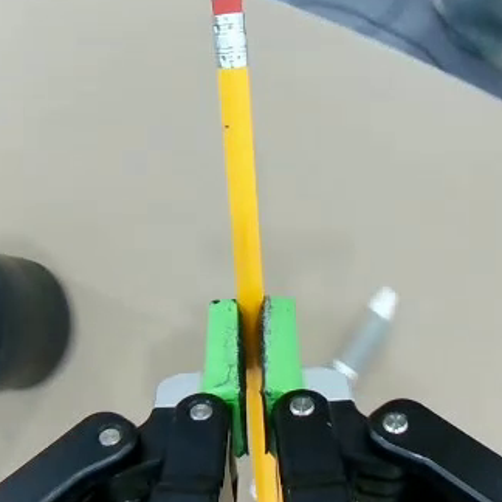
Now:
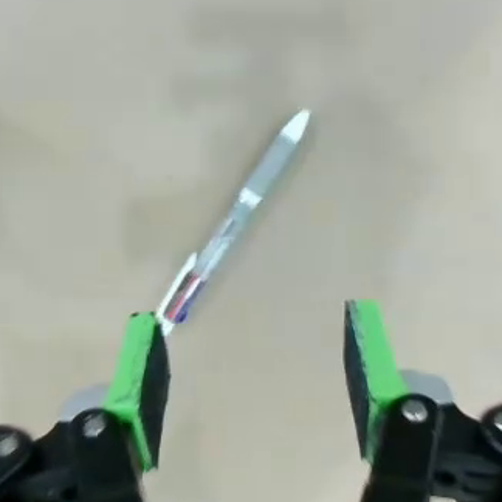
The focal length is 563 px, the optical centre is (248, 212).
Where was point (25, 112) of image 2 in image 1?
[132, 290]
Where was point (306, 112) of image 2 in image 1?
[389, 289]
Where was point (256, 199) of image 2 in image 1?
[348, 370]
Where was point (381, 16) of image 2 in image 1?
[448, 202]
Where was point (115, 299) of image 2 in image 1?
hidden
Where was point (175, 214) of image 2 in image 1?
hidden
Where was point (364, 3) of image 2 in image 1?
[433, 192]
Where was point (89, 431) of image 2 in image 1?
on the gripper
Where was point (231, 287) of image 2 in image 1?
hidden
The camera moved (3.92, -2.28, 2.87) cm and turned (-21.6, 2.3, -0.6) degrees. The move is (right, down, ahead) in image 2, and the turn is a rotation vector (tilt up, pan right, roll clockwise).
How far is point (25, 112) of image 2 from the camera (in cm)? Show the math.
Match in image 1: (132, 290)
Lens distortion: too large to triangulate
Depth by eye ≈ 28.3 cm
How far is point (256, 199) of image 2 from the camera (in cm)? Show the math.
Match in image 1: (348, 370)
Lens distortion: too large to triangulate
Depth by eye ≈ 29.0 cm
